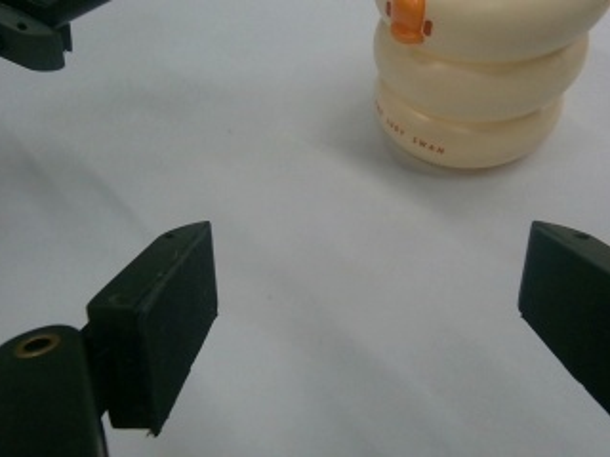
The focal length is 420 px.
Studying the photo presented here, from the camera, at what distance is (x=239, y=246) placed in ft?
0.714

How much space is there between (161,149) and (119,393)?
0.223 metres

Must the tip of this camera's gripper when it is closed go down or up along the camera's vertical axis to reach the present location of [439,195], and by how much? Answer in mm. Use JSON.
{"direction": "up", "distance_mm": 24}

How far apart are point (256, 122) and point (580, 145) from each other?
193 mm

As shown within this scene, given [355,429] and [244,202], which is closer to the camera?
[355,429]

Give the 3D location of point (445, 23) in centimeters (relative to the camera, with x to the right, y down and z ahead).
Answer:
(5.5, -8.0, 15.8)

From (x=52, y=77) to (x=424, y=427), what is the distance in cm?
35.9

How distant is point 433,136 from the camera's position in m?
0.205

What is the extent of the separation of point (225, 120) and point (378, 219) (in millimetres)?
128

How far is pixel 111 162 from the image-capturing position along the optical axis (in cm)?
26.8

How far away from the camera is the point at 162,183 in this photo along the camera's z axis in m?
0.251

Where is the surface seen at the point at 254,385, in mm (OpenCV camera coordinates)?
(-21, 66, 176)

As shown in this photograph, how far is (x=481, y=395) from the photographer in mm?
159

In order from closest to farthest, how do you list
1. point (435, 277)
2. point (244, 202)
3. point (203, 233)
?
point (203, 233), point (435, 277), point (244, 202)

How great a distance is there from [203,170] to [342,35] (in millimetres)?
158

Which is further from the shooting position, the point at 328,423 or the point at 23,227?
the point at 23,227

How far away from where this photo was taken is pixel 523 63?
16.8 centimetres

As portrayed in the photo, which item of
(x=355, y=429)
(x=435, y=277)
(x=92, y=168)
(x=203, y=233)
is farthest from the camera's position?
(x=92, y=168)

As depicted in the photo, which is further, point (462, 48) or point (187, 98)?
point (187, 98)

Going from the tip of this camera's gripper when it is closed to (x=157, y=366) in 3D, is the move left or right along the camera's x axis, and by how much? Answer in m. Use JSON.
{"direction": "left", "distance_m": 0.040}

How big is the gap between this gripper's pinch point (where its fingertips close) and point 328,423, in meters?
0.087

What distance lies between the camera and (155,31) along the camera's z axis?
35.6cm

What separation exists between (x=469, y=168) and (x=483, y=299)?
0.236ft

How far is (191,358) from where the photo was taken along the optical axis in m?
0.084

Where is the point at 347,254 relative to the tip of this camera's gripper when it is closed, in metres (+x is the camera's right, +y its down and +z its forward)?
(0.006, 0.006, 0.093)

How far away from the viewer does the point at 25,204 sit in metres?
0.257

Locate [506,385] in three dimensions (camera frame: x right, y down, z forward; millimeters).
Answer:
(80, 63, 160)
